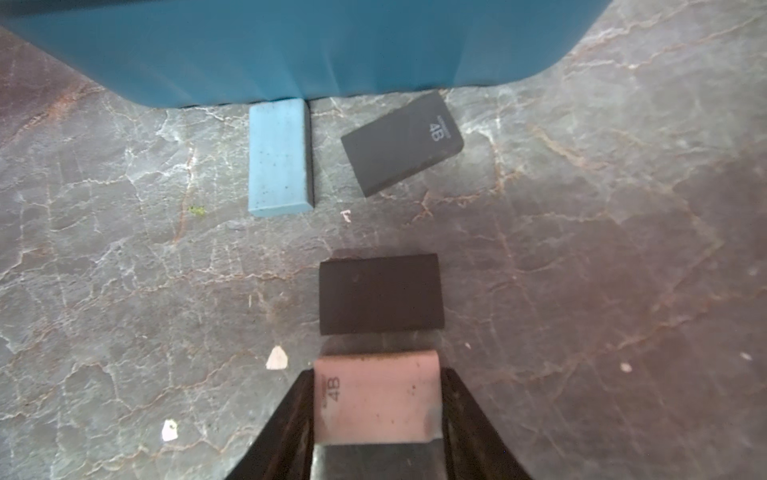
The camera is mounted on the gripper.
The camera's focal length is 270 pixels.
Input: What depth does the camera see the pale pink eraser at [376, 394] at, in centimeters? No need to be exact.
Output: Estimated at 9 cm.
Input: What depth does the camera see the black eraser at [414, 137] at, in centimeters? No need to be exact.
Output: Estimated at 11 cm.
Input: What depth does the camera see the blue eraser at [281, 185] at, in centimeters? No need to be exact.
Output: Estimated at 11 cm.
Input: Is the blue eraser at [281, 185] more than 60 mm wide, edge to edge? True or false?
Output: false
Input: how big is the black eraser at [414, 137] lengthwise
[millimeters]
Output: I'd put the black eraser at [414, 137] at 43 mm.
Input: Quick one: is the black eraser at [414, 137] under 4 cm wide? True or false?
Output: true
